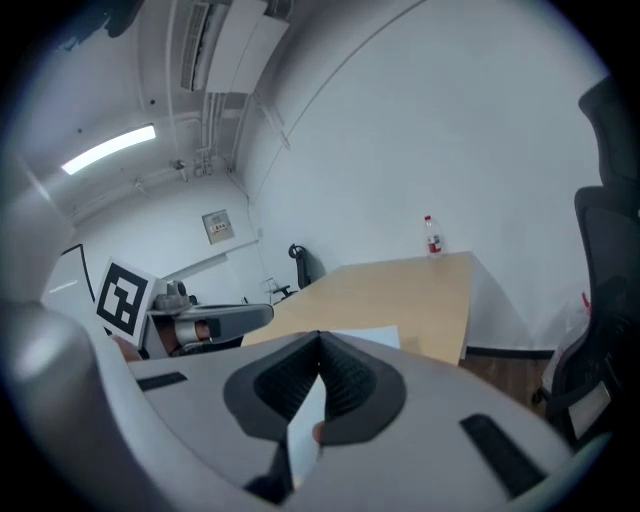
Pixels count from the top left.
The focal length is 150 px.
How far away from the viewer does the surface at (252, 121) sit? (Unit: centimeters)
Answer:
Roughly 158.2 centimeters from the viewpoint.
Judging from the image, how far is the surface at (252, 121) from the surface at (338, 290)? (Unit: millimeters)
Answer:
Approximately 2448 millimeters.
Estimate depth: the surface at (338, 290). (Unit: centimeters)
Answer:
87.4 centimeters, roughly.
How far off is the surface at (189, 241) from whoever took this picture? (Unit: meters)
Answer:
The camera is 2.064 meters from the surface at (189, 241).
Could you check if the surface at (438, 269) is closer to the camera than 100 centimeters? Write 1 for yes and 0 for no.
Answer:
1
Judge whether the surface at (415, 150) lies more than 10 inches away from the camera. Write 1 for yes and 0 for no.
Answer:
1
